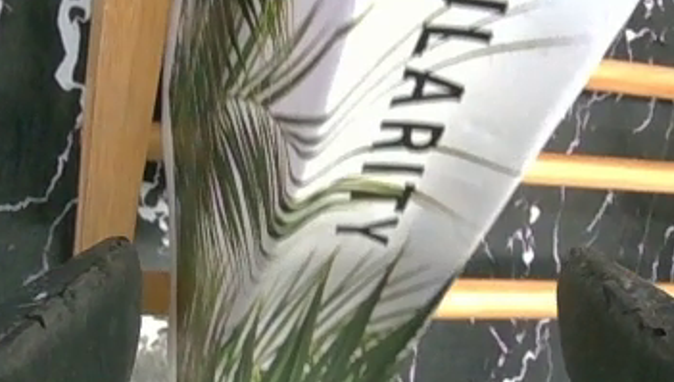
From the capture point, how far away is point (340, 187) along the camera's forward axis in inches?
5.03

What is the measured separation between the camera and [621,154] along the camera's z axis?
0.431 meters

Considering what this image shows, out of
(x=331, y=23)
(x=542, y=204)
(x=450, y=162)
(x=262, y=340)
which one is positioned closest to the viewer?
(x=331, y=23)

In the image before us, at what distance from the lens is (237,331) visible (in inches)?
6.23

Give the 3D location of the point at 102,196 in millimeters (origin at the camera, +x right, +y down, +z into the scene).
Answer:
(-49, 1, 176)

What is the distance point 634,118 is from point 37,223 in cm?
29.7

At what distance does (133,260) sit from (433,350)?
292 mm

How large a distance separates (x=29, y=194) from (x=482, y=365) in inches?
9.11

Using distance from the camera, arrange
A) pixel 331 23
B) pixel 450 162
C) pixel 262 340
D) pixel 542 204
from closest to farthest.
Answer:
pixel 331 23, pixel 450 162, pixel 262 340, pixel 542 204

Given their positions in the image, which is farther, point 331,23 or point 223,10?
point 223,10

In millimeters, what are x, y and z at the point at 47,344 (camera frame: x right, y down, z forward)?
(-36, 19, 104)

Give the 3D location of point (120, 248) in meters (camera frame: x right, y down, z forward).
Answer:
(-0.035, 0.009, 0.136)

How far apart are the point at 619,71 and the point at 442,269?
261 millimetres

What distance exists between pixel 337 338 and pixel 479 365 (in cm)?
27.4

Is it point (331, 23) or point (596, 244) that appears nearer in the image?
point (331, 23)

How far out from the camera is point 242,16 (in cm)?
13.4

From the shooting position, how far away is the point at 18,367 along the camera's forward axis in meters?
0.096

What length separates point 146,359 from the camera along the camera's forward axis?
37.0 cm

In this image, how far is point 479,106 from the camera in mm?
117

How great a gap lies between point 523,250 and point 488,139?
12.17 inches

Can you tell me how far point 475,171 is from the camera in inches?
5.05

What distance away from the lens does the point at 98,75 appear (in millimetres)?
152

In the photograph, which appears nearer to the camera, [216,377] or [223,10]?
[223,10]
